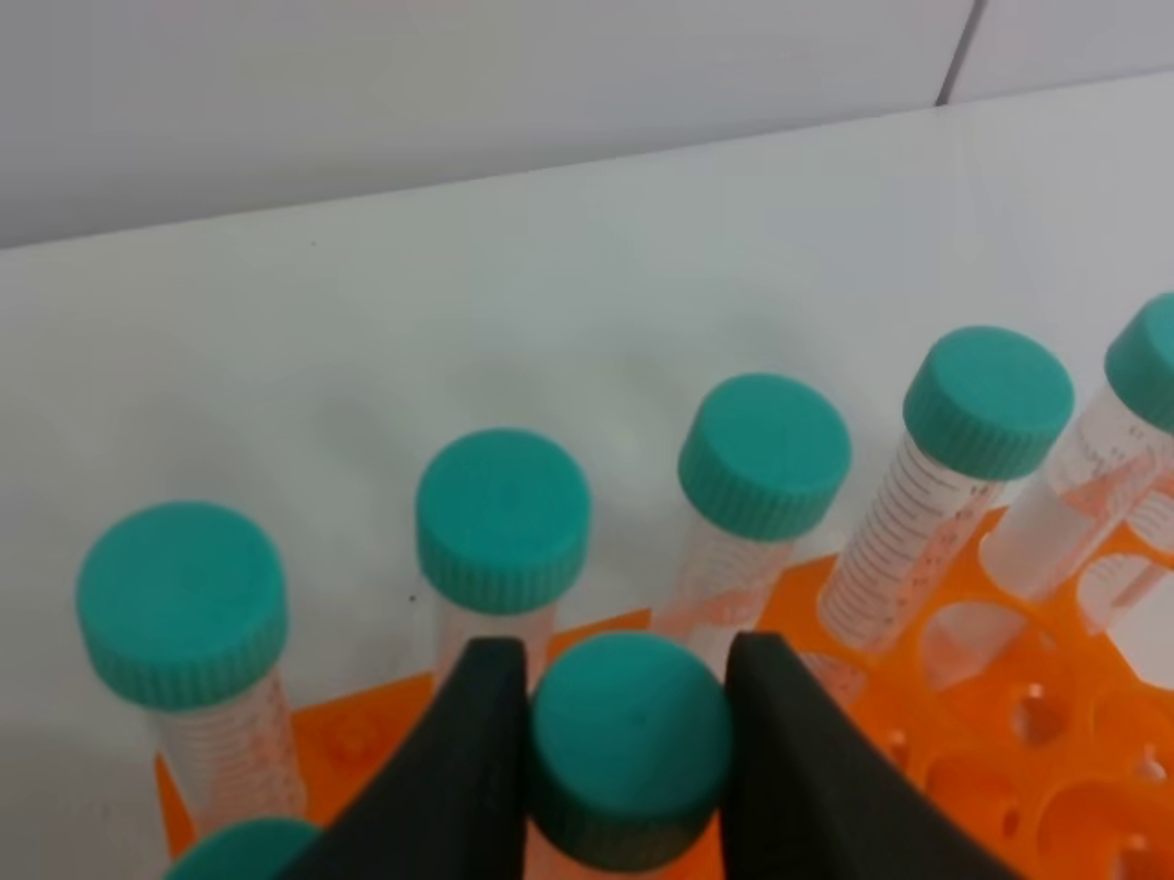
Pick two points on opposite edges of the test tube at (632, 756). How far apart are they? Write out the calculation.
Actual size: about 1.9 cm
Endpoints: (531, 756), (729, 756)
Size in the image = 729 - 531 = 198 px
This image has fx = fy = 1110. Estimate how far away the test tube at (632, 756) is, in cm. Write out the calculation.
Distance from the camera = focal length * actual size / size in the image = 1110 * 1.9 / 198 = 10.7 cm
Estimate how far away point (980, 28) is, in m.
0.40
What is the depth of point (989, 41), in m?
0.41
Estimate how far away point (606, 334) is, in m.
0.31
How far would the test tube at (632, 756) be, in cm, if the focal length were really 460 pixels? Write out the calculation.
Distance from the camera = focal length * actual size / size in the image = 460 * 1.9 / 198 = 4.4 cm
